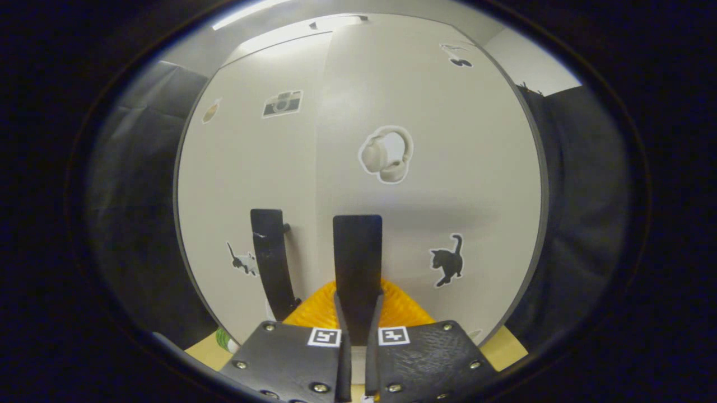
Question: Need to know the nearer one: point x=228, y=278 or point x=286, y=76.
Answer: point x=286, y=76

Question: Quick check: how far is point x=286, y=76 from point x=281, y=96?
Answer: ~4.1 centimetres

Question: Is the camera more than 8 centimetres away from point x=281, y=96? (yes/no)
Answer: yes

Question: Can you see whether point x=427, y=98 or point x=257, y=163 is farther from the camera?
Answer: point x=257, y=163

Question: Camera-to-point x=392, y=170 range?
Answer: ~15.3 centimetres

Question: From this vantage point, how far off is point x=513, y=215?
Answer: ~14.2 centimetres

